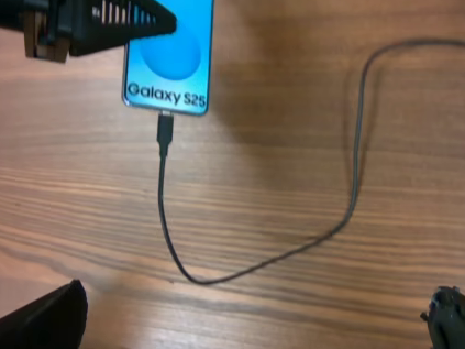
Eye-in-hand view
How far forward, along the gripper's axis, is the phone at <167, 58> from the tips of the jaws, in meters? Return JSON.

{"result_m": 0.223}

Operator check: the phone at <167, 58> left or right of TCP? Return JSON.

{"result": "left"}

